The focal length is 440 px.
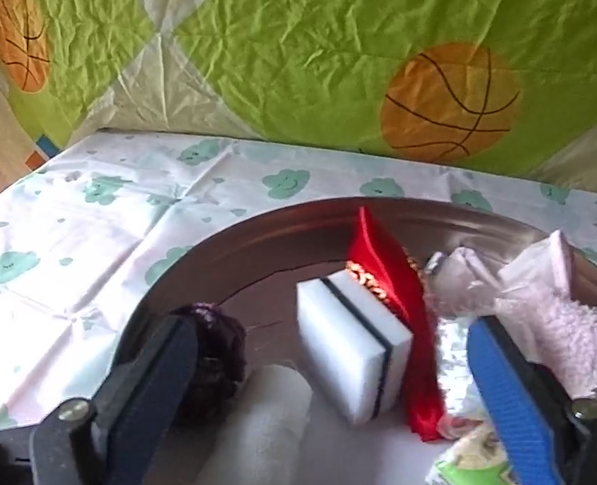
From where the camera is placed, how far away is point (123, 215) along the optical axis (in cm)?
36.3

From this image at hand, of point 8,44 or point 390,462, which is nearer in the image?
point 390,462

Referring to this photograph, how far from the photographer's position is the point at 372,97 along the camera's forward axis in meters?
0.421

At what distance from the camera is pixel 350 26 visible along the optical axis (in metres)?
0.380

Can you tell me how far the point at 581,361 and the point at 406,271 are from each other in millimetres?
99

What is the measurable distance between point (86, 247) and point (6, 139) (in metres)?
0.436

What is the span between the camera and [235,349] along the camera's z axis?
7.56 inches

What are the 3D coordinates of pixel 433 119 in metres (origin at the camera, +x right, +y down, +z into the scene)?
(0.142, -0.128, 0.425)

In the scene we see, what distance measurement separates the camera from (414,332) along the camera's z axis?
0.190 metres

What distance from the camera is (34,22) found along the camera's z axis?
42.6 cm

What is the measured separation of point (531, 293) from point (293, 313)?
140mm

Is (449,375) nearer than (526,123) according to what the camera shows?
Yes

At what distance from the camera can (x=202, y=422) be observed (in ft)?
0.601

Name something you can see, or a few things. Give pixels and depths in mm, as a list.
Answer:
- rolled white towel (257, 447): 160 mm
- white sponge (353, 348): 176 mm
- round metal basin (272, 220): 251 mm
- purple scrunchie (219, 351): 185 mm
- red pouch (392, 291): 201 mm

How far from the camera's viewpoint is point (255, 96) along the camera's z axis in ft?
1.467

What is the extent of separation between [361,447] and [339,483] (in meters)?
0.023

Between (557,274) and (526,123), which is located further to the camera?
(526,123)

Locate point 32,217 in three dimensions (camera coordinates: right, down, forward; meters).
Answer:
(-0.252, -0.018, 0.353)
